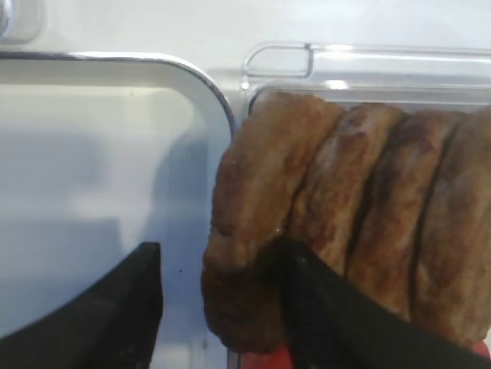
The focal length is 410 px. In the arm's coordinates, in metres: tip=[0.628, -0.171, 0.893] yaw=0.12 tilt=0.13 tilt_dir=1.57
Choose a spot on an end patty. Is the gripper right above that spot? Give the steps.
End patty: at (260, 218)
Spot straight below the gripper: (223, 273)
Error right in the picture ≈ 0.010 m
Error up in the picture ≈ 0.019 m
Picture right, in the arm's axes = (cos(yaw), sin(yaw)) = (cos(0.12), sin(0.12)) = (0.993, 0.120)
Picture up, in the arm's axes = (-sin(yaw), cos(yaw)) = (-0.120, 0.993)
Move = error right × picture right + error up × picture up = 0.010 × (0.993, 0.120) + 0.019 × (-0.120, 0.993) = (0.008, 0.020) m
Target = tip + move = (0.628, -0.171) + (0.008, 0.020) = (0.636, -0.151) m
Length of the move = √(0.008² + 0.020²) = 0.022 m
Lined up (within 0.02 m)? 0.022 ≥ 0.02, so no
